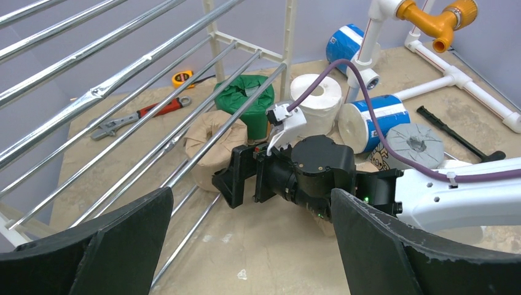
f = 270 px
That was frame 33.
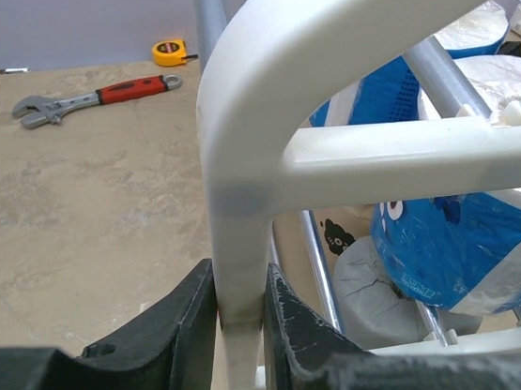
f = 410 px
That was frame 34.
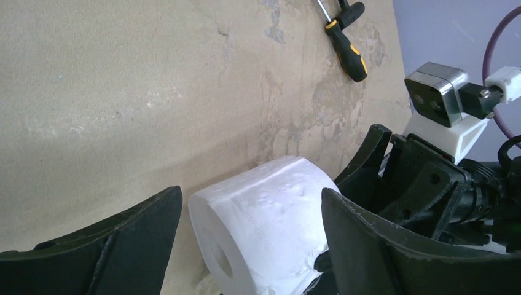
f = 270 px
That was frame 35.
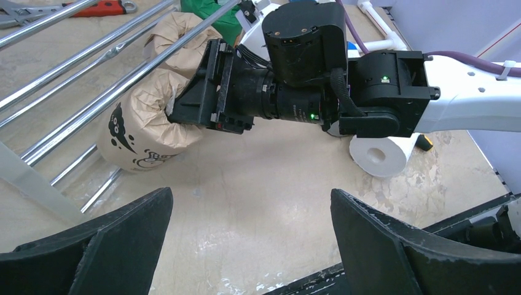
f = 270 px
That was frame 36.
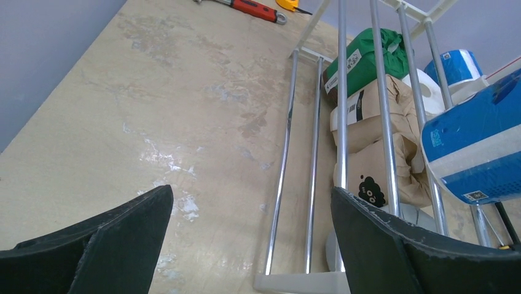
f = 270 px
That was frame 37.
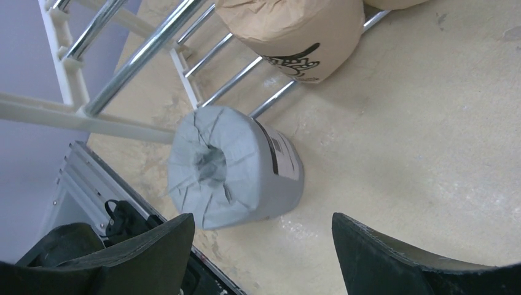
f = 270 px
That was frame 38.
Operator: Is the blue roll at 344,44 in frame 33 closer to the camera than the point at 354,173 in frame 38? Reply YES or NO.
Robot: NO.
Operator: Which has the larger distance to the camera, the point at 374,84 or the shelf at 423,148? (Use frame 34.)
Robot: The point at 374,84.
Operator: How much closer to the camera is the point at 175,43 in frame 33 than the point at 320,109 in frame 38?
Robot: 0.074 m.
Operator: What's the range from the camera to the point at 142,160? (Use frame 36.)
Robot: ~0.333 m.
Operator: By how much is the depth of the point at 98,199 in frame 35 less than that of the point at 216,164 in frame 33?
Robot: 0.221 m.
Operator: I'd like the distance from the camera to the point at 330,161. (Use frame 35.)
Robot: ~0.396 m.
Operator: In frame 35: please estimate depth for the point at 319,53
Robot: ~0.384 m.
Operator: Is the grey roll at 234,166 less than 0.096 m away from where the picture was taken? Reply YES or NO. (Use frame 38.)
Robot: NO.
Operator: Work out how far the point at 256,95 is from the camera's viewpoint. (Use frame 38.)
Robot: ~0.350 m.
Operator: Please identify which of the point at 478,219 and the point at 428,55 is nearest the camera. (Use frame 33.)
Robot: The point at 478,219.
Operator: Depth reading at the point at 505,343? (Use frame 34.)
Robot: ~0.222 m.
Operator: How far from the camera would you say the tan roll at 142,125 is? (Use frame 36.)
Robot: ~0.292 m.
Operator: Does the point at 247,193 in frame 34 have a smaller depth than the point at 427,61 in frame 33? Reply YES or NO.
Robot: YES.
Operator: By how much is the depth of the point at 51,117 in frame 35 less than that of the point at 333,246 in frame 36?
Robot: 0.284 m.
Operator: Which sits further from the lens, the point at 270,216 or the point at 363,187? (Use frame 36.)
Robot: The point at 363,187.
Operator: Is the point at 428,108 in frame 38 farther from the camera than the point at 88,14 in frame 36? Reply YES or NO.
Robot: NO.
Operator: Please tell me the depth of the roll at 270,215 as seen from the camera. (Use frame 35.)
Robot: ~0.193 m.
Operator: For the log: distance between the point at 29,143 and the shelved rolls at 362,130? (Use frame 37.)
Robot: ~0.453 m.
